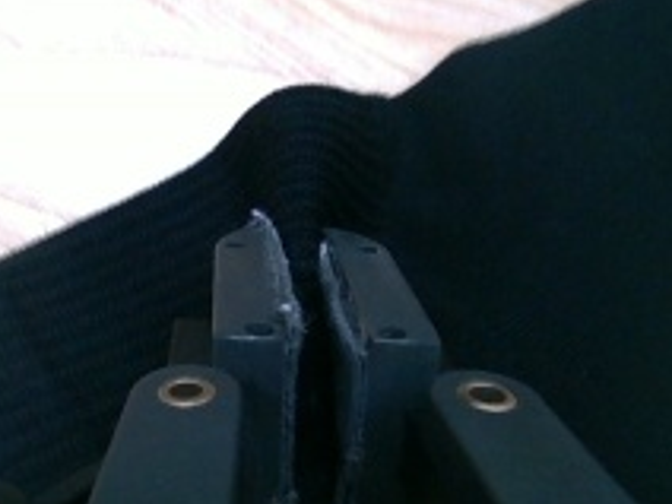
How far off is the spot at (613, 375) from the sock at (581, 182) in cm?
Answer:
3.2 centimetres
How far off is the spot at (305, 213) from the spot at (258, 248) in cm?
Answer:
1.0 centimetres
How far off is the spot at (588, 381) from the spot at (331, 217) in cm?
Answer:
4.2 centimetres
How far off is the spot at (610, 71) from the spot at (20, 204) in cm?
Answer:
10.8 centimetres
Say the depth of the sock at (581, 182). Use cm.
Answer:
11.5 centimetres
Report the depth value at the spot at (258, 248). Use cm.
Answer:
9.5 centimetres
